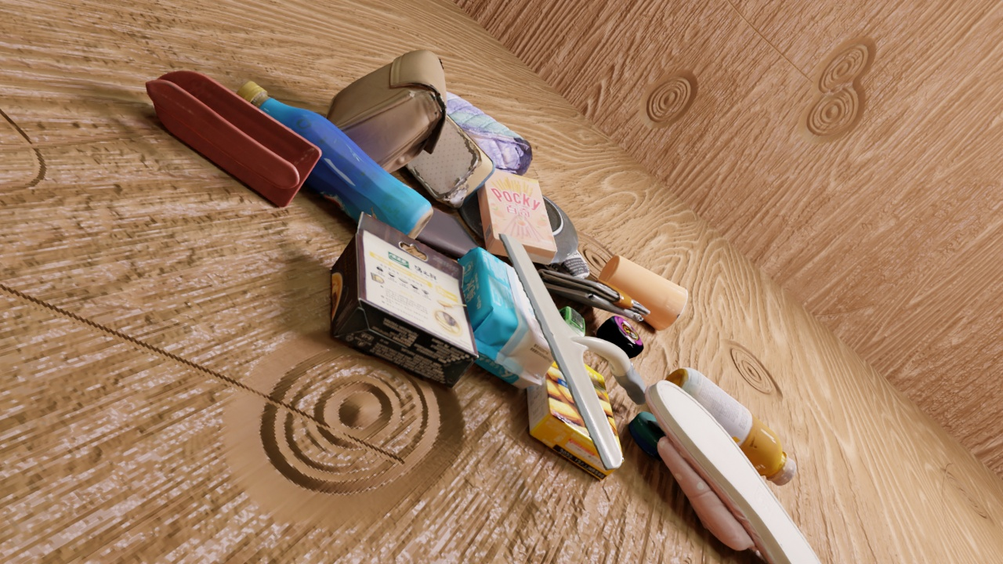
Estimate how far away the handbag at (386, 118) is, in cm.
82.5
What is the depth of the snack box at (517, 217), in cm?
92.5
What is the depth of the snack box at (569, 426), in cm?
68.6
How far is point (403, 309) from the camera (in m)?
0.579
